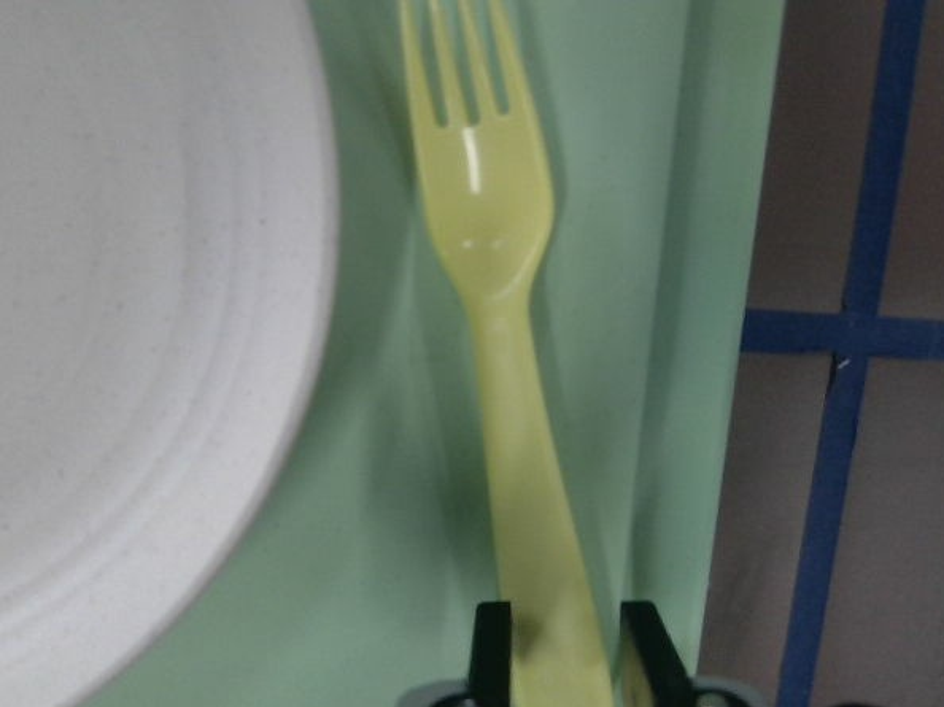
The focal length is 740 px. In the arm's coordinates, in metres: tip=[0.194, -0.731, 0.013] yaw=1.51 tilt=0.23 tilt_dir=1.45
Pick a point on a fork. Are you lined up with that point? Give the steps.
Fork: pixel (482, 154)
Where the gripper would land: (566, 649)
Offset right in the picture ≈ -0.015 m
Offset up in the picture ≈ 0.104 m
Picture right, in the arm's axes = (cos(yaw), sin(yaw)) = (cos(1.51), sin(1.51)) = (0.061, 0.998)
Picture up, in the arm's axes = (-sin(yaw), cos(yaw)) = (-0.998, 0.061)
Move = offset right × picture right + offset up × picture up = -0.015 × (0.061, 0.998) + 0.104 × (-0.998, 0.061) = (-0.105, -0.009) m
Goal = tip + move = (0.194, -0.731) + (-0.105, -0.009) = (0.089, -0.740) m
Distance to move = √((-0.105)² + (-0.009)²) = 0.105 m
Lined up (within 0.02 m)? 0.105 ≥ 0.02, so no
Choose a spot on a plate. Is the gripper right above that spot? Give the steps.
Plate: pixel (170, 205)
Where the gripper would land: (566, 649)
Offset right in the picture ≈ -0.074 m
Offset up in the picture ≈ 0.095 m
Picture right, in the arm's axes = (cos(yaw), sin(yaw)) = (cos(1.51), sin(1.51)) = (0.061, 0.998)
Picture up, in the arm's axes = (-sin(yaw), cos(yaw)) = (-0.998, 0.061)
Move = offset right × picture right + offset up × picture up = -0.074 × (0.061, 0.998) + 0.095 × (-0.998, 0.061) = (-0.099, -0.068) m
Goal = tip + move = (0.194, -0.731) + (-0.099, -0.068) = (0.095, -0.799) m
Distance to move = √((-0.099)² + (-0.068)²) = 0.120 m
Lined up (within 0.02 m)? 0.120 ≥ 0.02, so no
